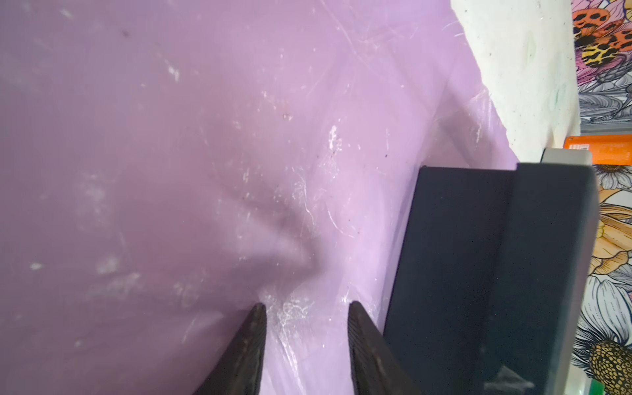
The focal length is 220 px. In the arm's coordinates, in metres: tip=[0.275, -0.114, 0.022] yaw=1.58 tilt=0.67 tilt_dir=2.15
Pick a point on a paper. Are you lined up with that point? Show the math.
Paper: pixel (171, 171)
Going straight down, the gripper lands at: (289, 301)
Offset right in the image ≈ -0.043 m
Offset up in the image ≈ 0.058 m
Image right, in the arm's axes = (cos(yaw), sin(yaw)) = (cos(1.58), sin(1.58)) = (-0.009, 1.000)
Image up, in the arm's axes = (-sin(yaw), cos(yaw)) = (-1.000, -0.009)
Move = offset right * image right + offset up * image up = -0.043 * (-0.009, 1.000) + 0.058 * (-1.000, -0.009) = (-0.058, -0.044) m
New position = tip + move = (0.275, -0.114) + (-0.058, -0.044) = (0.217, -0.158) m
Distance to move = sqrt((-0.058)^2 + (-0.044)^2) = 0.073 m
Lined up (within 0.02 m)? 0.073 >= 0.02, so no
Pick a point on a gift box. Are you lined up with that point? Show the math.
Gift box: pixel (479, 273)
Going straight down, the gripper lands at: (289, 301)
Offset right in the image ≈ 0.089 m
Offset up in the image ≈ 0.007 m
Image right, in the arm's axes = (cos(yaw), sin(yaw)) = (cos(1.58), sin(1.58)) = (-0.009, 1.000)
Image up, in the arm's axes = (-sin(yaw), cos(yaw)) = (-1.000, -0.009)
Move = offset right * image right + offset up * image up = 0.089 * (-0.009, 1.000) + 0.007 * (-1.000, -0.009) = (-0.008, 0.089) m
New position = tip + move = (0.275, -0.114) + (-0.008, 0.089) = (0.267, -0.025) m
Distance to move = sqrt((-0.008)^2 + 0.089^2) = 0.089 m
Lined up (within 0.02 m)? 0.089 >= 0.02, so no
